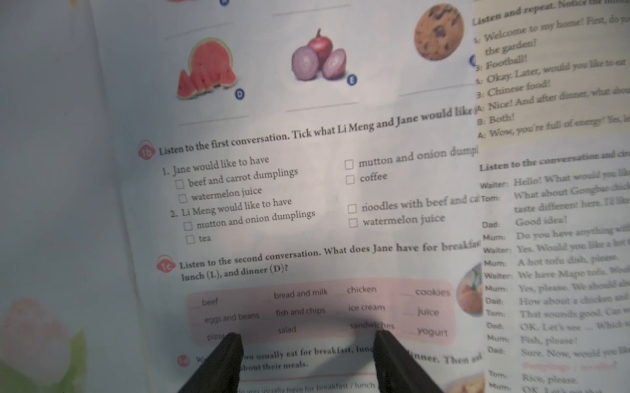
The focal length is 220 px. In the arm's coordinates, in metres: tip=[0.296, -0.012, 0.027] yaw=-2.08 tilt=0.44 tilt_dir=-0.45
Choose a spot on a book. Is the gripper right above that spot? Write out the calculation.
Book: pixel (390, 182)
Going straight down, the gripper lands at: (310, 318)
Error right in the picture ≈ 0.035 m
Error up in the picture ≈ 0.060 m
Picture right, in the arm's axes = (cos(yaw), sin(yaw)) = (cos(-2.08), sin(-2.08)) = (-0.487, -0.873)
Picture up, in the arm's axes = (-sin(yaw), cos(yaw)) = (0.873, -0.487)
Move = error right · picture right + error up · picture up = 0.035 · (-0.487, -0.873) + 0.060 · (0.873, -0.487) = (0.035, -0.060) m
New position = tip + move = (0.296, -0.012) + (0.035, -0.060) = (0.331, -0.072) m
Distance to move = √(0.035² + (-0.060)²) = 0.069 m
Lined up (within 0.02 m)? 0.069 ≥ 0.02, so no
